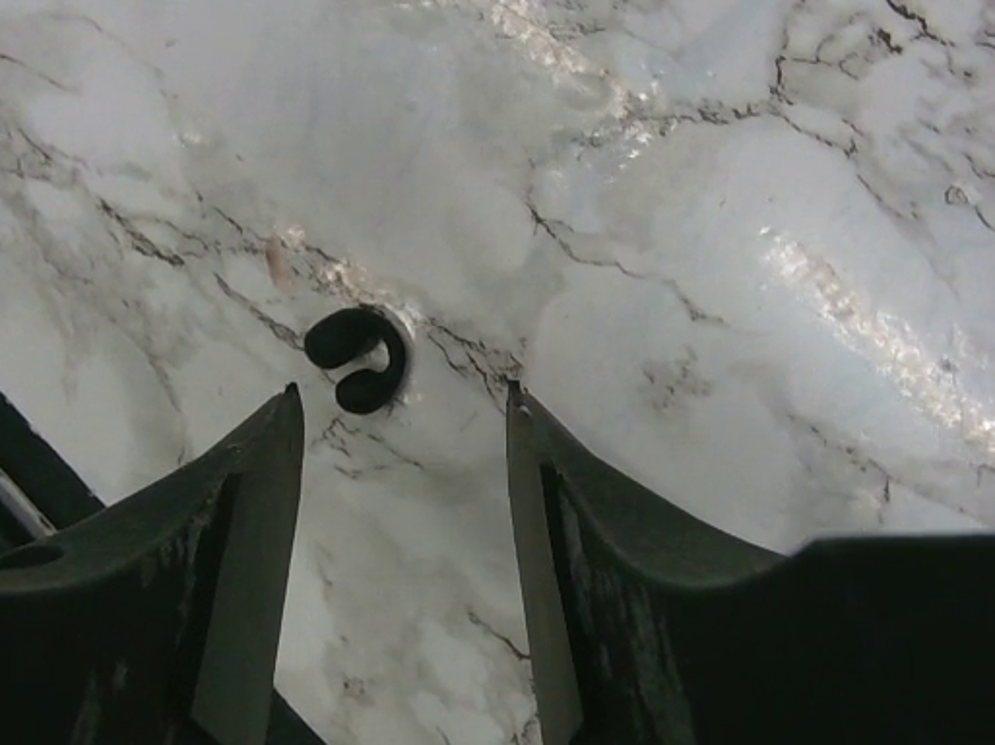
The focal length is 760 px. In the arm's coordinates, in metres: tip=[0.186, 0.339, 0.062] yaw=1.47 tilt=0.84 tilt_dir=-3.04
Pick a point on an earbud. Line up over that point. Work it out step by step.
Earbud: at (353, 330)
Going straight down, the gripper lands at: (451, 380)
Gap right in the picture ~ -0.023 m
Gap up in the picture ~ 0.013 m
Picture right, in the arm's axes = (cos(yaw), sin(yaw)) = (cos(1.47), sin(1.47)) = (0.101, 0.995)
Picture up, in the arm's axes = (-sin(yaw), cos(yaw)) = (-0.995, 0.101)
Move = gap right * picture right + gap up * picture up = -0.023 * (0.101, 0.995) + 0.013 * (-0.995, 0.101) = (-0.015, -0.022) m
Goal = tip + move = (0.186, 0.339) + (-0.015, -0.022) = (0.171, 0.317) m
Length of the move = sqrt((-0.015)**2 + (-0.022)**2) = 0.027 m
Lined up before moving (within 0.02 m)? 0.027 >= 0.02, so no
